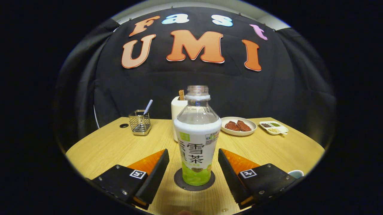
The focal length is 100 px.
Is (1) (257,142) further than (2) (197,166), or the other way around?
(1) (257,142)

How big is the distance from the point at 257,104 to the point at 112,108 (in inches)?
41.06

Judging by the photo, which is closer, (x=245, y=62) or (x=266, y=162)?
(x=266, y=162)

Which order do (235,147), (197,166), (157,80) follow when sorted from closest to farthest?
(197,166)
(235,147)
(157,80)

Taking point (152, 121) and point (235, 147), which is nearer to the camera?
point (235, 147)

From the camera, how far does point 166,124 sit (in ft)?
1.284

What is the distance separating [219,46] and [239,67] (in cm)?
18.8

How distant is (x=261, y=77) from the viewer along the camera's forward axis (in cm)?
51.8

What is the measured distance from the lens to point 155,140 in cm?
27.2

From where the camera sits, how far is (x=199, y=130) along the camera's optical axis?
84mm

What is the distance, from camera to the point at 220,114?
577 mm

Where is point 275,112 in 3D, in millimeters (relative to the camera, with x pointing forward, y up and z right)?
(603, -13, 675)

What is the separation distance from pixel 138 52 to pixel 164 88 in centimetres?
35.5

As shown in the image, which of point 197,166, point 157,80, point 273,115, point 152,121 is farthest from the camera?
point 273,115

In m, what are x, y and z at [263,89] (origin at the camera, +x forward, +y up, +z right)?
(0.543, 0.170, 0.482)

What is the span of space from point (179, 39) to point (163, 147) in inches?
24.64

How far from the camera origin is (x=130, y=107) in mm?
552

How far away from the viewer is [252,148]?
24.5 centimetres

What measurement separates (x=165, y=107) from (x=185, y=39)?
49.3 cm

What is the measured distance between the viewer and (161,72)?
0.486 m

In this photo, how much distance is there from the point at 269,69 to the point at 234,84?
14.59 inches

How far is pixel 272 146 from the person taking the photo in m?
0.238

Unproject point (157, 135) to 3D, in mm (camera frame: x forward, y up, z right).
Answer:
(302, -92, -120)
